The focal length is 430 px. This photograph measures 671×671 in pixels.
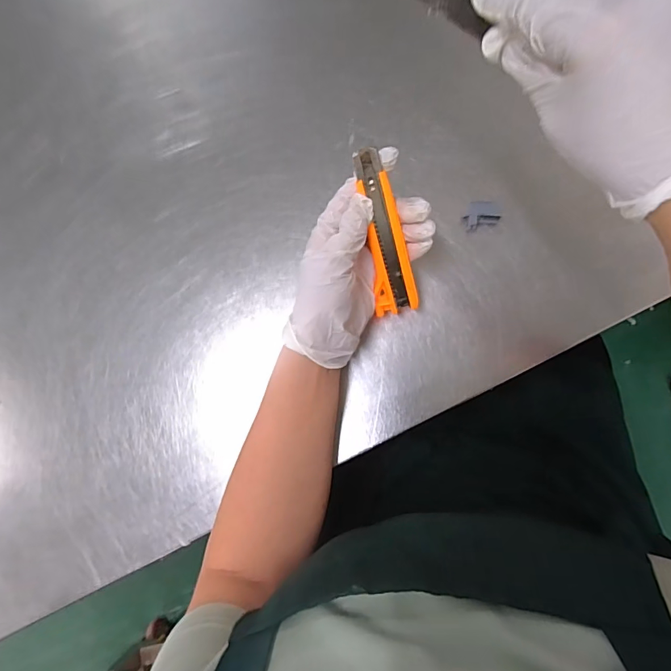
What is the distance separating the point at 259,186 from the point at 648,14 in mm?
343

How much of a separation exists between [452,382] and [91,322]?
0.364 m

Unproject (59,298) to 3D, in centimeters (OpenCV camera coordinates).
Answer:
(-28.6, -3.9, 44.6)

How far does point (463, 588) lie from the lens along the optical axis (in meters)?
0.238

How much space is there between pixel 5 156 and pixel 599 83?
1.852 ft

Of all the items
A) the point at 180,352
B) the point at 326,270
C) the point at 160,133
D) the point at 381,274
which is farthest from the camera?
the point at 160,133

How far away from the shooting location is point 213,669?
24.0 centimetres

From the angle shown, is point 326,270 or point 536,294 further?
point 536,294

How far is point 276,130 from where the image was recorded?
0.454 metres

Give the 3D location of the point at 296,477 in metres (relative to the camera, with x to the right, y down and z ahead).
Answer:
(-0.031, 0.113, 0.342)

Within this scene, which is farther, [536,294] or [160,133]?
[160,133]

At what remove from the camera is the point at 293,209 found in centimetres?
43.4

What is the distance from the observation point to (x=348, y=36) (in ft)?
1.518

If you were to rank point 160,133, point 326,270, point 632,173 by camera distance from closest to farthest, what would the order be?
point 632,173 → point 326,270 → point 160,133

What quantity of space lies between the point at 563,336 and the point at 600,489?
19.5cm

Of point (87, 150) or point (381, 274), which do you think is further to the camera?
point (87, 150)

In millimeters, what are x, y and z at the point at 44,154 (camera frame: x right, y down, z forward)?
(-320, -199, 474)

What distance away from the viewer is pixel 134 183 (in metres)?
0.463

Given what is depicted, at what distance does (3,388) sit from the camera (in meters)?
0.436

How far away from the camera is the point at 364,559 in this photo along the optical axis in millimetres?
271

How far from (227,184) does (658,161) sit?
1.229ft

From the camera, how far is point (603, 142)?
19.8 centimetres

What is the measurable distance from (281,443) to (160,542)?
0.169 meters
